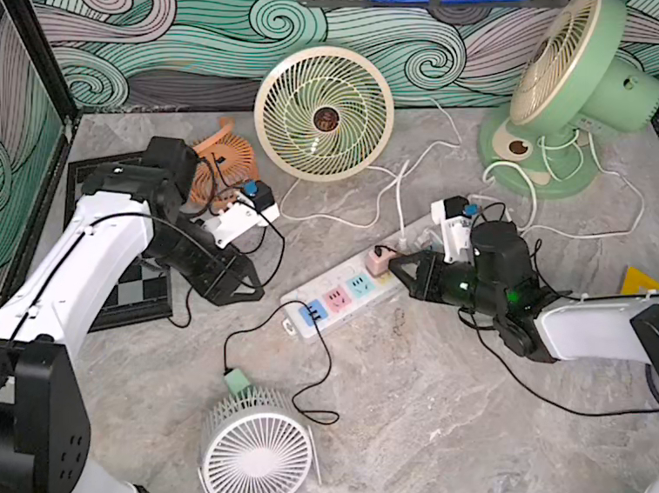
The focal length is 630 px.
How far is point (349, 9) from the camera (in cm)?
109.1
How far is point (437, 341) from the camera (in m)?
0.93
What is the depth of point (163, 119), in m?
1.24
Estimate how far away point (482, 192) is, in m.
1.11
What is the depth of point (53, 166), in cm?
121.3
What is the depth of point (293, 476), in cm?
75.0
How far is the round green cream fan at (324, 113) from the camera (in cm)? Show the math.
Edge pixels: (276, 65), (372, 161)
Actual span: about 22.8 cm
Span in pixels = sqrt((372 - 276)^2 + (161 - 65)^2) = 136 px
Depth = focal length * actual span / span in pixels = 630 * 22.8 / 136 = 105.6 cm
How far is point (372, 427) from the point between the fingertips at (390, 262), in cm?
22.5
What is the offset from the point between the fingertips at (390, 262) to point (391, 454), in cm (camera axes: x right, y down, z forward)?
-0.6, 23.7, -9.2
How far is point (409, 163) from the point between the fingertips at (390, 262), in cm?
26.5
